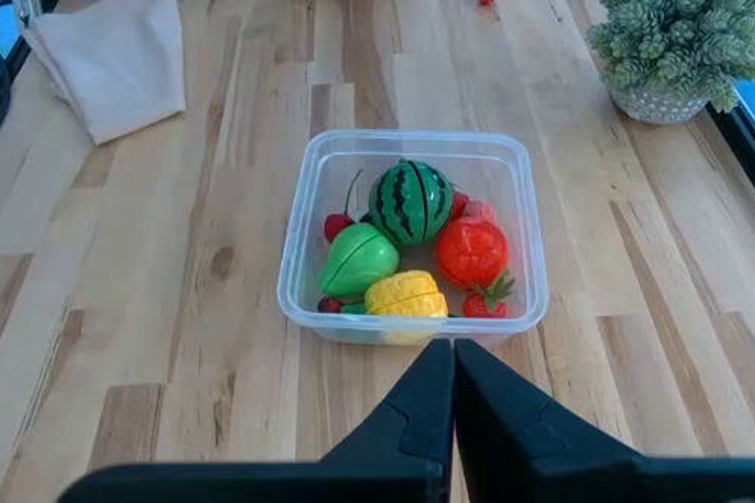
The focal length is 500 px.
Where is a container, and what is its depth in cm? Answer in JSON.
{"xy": [483, 158], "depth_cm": 39.1}
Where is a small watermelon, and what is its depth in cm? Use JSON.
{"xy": [412, 192], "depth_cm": 36.9}
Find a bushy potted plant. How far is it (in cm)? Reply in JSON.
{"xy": [679, 46], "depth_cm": 40.3}
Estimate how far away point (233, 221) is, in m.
0.42
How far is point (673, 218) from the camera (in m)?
0.42
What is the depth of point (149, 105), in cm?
48.9
